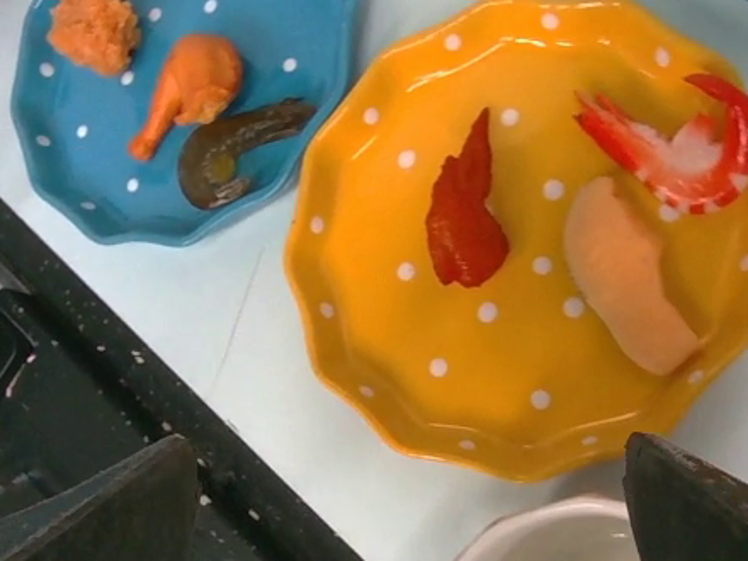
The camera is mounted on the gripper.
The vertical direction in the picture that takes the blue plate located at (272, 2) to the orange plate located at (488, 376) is down.
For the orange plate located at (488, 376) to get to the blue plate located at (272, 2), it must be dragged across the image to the left.
